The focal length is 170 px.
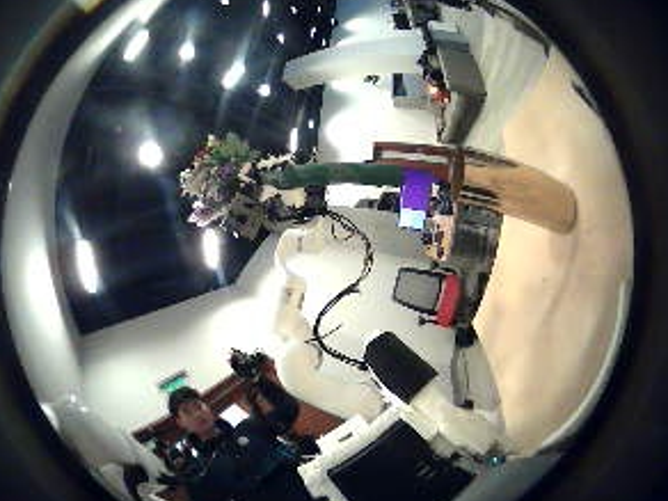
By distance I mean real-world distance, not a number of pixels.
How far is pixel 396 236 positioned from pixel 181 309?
133.21 inches

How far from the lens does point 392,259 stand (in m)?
2.407

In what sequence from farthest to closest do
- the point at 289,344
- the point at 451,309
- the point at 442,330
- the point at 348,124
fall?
the point at 348,124, the point at 442,330, the point at 451,309, the point at 289,344

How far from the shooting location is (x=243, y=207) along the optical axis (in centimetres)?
26.2

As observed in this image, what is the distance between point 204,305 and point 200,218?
261.1cm

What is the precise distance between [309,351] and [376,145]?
3.993 meters

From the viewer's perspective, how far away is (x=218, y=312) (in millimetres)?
2082

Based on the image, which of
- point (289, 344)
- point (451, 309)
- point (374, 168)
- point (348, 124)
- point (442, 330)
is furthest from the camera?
point (348, 124)

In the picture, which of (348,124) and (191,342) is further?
(348,124)

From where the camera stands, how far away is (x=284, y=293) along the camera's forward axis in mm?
503

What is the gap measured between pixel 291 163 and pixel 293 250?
0.352m

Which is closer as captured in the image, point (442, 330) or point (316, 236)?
point (316, 236)

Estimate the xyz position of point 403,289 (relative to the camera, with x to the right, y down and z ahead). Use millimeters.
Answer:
(769, 422, 1824)

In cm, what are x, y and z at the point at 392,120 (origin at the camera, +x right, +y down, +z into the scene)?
(131.8, -280.2, 311.9)

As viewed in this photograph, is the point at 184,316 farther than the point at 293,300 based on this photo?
Yes

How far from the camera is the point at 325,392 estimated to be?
33.5 cm

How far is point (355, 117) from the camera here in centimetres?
339.2

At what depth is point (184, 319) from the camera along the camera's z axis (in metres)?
1.832

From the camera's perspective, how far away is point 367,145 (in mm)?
3454

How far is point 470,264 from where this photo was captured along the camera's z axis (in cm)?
188.7

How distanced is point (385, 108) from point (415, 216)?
3033 millimetres

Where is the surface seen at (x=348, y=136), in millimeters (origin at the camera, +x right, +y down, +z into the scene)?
(387, -2622, 3551)

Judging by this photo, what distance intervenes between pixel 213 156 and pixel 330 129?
433.1cm
